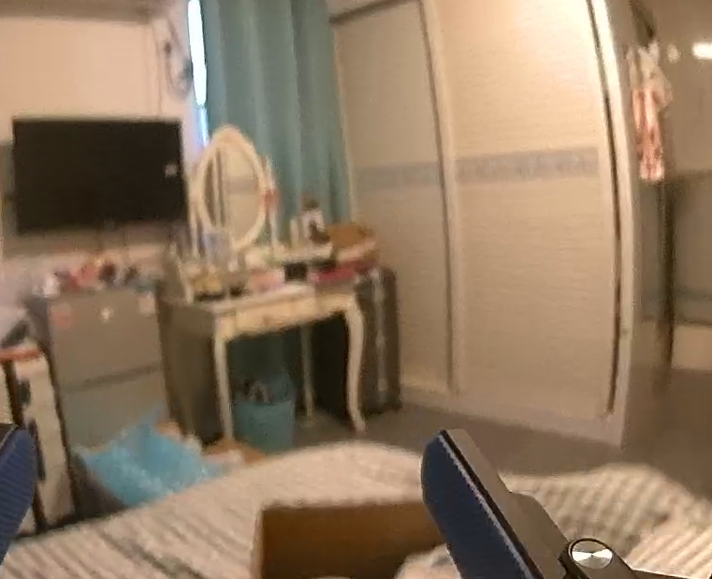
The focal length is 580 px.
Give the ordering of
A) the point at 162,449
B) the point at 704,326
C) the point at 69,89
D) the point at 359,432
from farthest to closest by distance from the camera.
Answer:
the point at 704,326 > the point at 359,432 > the point at 69,89 > the point at 162,449

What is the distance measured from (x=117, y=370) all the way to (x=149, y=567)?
137.8 cm

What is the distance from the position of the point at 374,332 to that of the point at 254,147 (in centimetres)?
98.5

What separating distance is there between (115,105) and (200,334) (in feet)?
3.214

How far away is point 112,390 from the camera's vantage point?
1.753 metres

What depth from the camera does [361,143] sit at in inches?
113.65

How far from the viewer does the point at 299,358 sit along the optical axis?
8.857 feet

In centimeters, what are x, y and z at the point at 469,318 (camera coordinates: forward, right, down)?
(260.3, 52.0, 12.8)

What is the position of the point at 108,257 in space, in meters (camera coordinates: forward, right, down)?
(2.063, -0.939, -0.124)

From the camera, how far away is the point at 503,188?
238.4 cm

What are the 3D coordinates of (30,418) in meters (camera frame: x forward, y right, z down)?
(1.497, -0.955, 0.397)

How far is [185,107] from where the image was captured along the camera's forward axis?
231.7cm

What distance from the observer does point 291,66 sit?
2.641m

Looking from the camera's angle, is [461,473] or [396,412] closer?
[461,473]

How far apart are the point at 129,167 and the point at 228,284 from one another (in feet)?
1.973

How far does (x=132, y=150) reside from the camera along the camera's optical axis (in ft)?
6.806

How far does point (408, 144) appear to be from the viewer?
8.825ft

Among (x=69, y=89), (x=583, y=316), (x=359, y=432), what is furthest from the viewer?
(x=359, y=432)

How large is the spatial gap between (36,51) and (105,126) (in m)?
0.416

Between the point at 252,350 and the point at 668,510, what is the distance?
2106 mm

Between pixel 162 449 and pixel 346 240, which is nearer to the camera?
pixel 162 449

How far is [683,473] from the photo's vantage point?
1.843 metres
